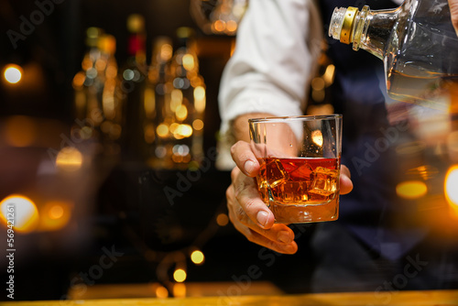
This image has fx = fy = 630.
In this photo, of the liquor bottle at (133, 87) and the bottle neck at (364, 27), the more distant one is the liquor bottle.
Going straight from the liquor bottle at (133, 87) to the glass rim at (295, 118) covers 0.856 metres.
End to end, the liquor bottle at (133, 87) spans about 0.309 metres.
